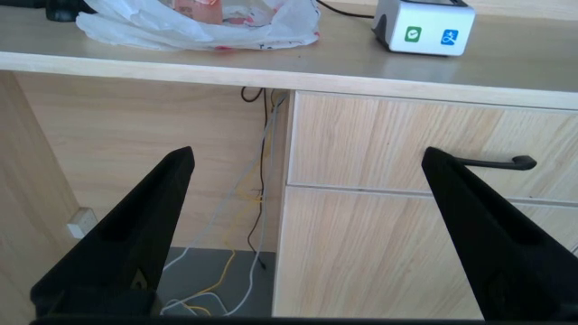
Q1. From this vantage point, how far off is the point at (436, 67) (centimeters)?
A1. 34.5 centimeters

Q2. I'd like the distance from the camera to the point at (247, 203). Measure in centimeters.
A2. 112.3 centimeters

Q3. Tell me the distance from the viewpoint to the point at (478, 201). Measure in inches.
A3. 3.7 inches

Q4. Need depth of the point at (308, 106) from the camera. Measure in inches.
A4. 13.0 inches

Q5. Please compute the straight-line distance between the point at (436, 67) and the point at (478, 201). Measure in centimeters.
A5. 30.7 centimeters

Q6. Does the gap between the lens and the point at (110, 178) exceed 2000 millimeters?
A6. no

